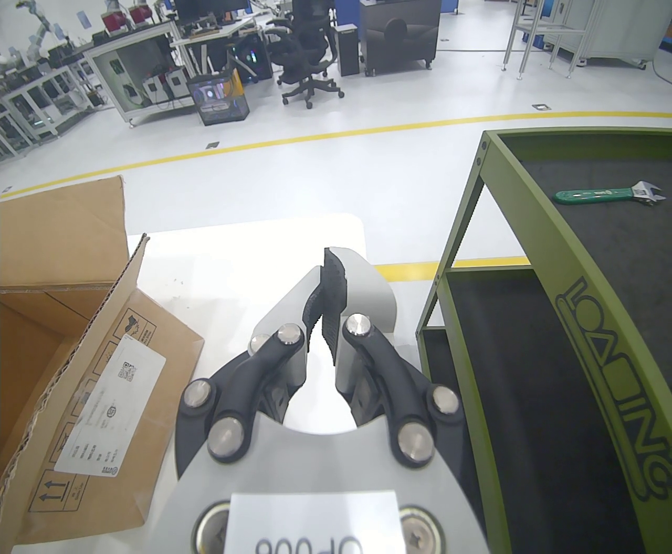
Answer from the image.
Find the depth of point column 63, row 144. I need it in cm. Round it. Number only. 284
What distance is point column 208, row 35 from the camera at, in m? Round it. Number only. 2.08
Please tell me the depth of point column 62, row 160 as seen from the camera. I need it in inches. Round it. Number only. 100
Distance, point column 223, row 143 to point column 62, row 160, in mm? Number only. 2045
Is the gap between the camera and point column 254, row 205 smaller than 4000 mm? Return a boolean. True
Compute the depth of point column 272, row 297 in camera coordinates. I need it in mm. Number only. 388
